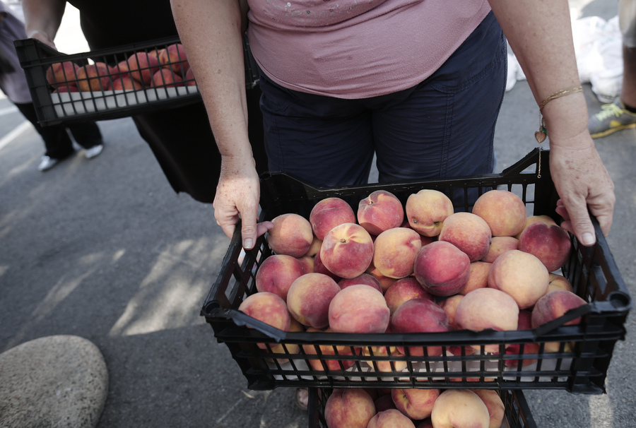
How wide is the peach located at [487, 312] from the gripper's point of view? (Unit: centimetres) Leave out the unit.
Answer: 7.3
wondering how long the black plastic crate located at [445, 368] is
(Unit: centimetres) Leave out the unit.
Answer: 49.7
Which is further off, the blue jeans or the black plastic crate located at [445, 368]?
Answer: blue jeans
